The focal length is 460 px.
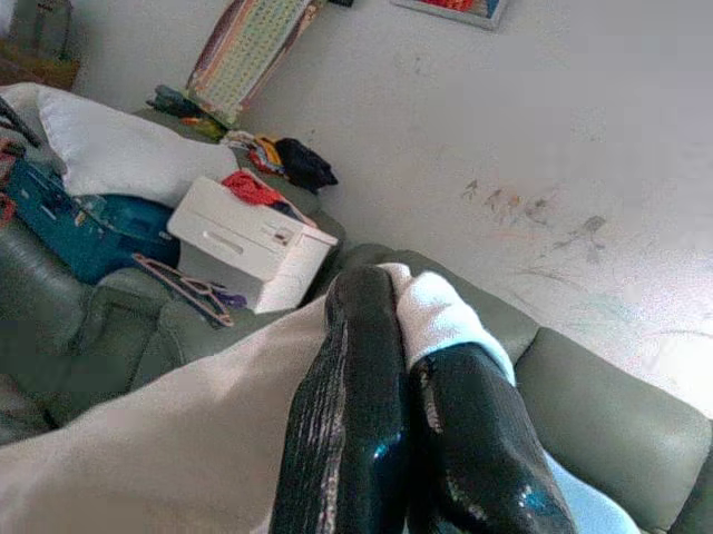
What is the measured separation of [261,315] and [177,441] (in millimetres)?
1218

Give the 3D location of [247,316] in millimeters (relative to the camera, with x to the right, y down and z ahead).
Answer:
(-304, 135, 1225)

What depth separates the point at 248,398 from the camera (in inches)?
3.94

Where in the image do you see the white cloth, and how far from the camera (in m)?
[440, 316], 0.076 m

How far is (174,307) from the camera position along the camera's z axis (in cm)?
108.3

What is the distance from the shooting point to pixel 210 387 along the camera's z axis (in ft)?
0.348

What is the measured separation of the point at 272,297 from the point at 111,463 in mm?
1216

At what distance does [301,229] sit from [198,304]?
12.85 inches

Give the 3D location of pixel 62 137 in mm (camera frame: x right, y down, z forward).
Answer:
(-752, -330, 1130)

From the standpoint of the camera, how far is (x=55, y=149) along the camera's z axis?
1122 mm

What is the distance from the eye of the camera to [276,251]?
3.977 feet

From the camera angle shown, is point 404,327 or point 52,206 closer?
point 404,327

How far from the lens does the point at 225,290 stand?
1265 mm

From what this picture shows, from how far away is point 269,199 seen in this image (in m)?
1.253

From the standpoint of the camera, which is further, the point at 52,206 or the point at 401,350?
the point at 52,206

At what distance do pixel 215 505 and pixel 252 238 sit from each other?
117.5 cm

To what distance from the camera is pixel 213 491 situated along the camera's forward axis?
92mm
